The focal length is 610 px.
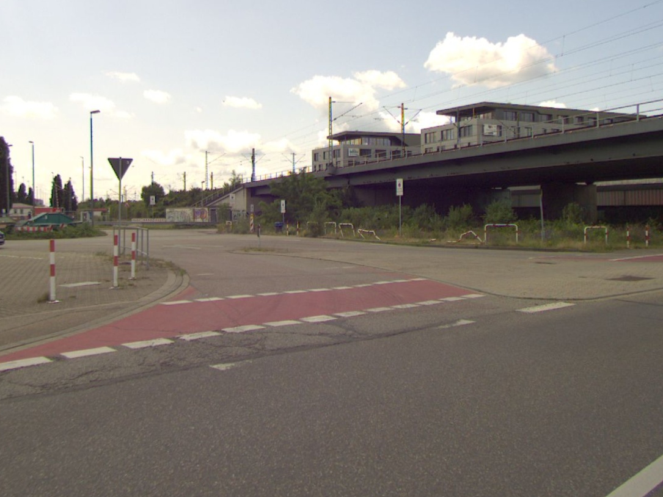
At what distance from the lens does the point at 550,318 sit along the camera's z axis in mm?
9113

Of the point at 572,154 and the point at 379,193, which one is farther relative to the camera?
the point at 379,193

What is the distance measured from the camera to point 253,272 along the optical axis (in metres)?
15.8

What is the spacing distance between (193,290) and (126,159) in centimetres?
974

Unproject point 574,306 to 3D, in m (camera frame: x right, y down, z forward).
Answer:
(3.77, 0.86, 10.46)

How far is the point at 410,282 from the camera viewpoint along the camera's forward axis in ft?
45.7

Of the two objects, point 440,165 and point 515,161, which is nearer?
point 515,161

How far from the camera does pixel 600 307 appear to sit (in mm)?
10453

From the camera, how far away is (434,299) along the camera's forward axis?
35.7 ft

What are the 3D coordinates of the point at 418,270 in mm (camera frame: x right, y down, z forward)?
(2329, 574, 17456)

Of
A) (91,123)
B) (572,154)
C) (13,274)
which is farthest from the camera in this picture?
(91,123)

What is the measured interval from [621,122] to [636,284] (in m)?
28.2

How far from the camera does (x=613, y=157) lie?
4155cm

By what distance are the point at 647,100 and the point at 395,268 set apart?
2639 cm

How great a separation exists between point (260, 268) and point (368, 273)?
3.19 meters

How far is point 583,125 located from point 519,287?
3290 cm

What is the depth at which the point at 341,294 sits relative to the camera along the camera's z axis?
11453 millimetres

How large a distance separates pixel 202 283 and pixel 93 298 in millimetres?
2923

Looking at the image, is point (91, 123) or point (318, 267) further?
point (91, 123)

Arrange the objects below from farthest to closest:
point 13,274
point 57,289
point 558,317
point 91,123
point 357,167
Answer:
point 357,167 > point 91,123 > point 13,274 > point 57,289 > point 558,317

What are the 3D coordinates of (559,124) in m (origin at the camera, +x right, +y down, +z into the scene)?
(14.90, -8.04, 43.13)

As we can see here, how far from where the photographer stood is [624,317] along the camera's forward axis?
9.56 meters

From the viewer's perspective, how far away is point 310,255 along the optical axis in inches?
933
